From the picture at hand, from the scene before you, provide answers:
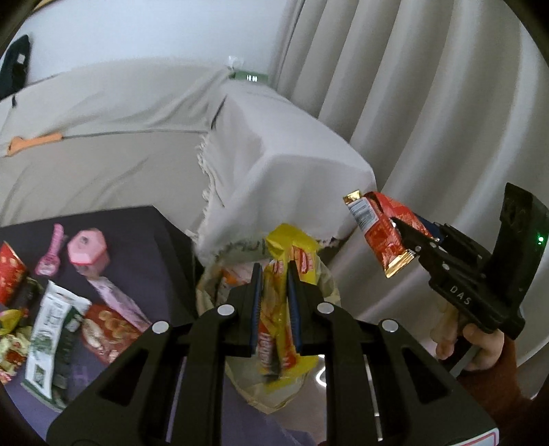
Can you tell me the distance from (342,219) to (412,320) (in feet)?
1.018

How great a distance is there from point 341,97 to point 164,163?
0.527 meters

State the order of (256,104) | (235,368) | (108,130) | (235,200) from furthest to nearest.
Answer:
1. (108,130)
2. (256,104)
3. (235,200)
4. (235,368)

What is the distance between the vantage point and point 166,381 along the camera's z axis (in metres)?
0.045

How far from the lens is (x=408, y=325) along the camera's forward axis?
36.9cm

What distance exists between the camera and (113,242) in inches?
10.40

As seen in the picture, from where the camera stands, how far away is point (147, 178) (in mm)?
453

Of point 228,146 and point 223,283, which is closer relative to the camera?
point 223,283

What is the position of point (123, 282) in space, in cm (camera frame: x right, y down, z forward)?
(-20.3, 8.6, 22.5)

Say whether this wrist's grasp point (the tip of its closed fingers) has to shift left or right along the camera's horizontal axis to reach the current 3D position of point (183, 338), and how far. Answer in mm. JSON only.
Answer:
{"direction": "left", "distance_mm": 33}

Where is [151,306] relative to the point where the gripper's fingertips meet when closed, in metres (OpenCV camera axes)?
(-0.152, 0.074, 0.087)

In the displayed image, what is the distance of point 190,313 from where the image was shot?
260 mm

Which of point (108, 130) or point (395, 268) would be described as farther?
point (108, 130)

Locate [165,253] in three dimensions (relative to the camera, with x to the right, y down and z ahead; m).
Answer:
(-0.168, 0.054, 0.299)

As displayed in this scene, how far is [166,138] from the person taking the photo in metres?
0.635

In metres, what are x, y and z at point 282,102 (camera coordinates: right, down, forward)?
(0.034, -0.381, 0.617)

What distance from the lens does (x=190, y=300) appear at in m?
0.287

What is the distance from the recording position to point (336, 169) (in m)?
0.383

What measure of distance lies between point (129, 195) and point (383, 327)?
19.87 inches

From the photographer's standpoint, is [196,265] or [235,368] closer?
[235,368]

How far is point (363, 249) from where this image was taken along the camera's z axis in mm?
493

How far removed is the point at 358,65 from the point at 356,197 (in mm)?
472

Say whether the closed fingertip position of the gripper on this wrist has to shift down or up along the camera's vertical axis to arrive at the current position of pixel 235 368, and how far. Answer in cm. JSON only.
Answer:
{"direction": "down", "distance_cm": 16.1}

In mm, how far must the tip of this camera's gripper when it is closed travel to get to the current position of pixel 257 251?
236

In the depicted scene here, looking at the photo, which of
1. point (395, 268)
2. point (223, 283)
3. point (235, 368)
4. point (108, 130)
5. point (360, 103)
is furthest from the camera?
point (108, 130)

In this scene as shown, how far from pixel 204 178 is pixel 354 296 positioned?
0.526 meters

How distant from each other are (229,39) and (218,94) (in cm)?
42.1
